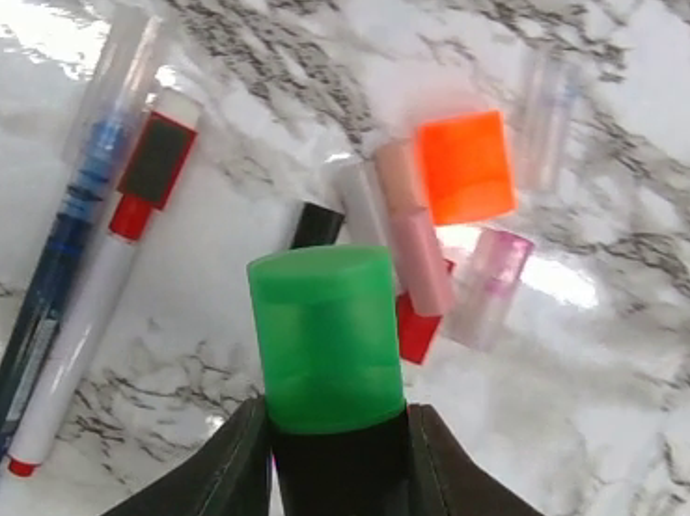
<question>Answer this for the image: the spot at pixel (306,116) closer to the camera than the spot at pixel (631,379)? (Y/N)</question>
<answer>Y</answer>
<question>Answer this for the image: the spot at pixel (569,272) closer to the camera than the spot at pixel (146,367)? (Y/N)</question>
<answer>N</answer>
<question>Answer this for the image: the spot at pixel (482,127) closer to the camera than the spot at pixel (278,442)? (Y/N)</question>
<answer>N</answer>
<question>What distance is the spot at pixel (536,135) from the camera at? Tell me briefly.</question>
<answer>That's 23.0 cm.</answer>
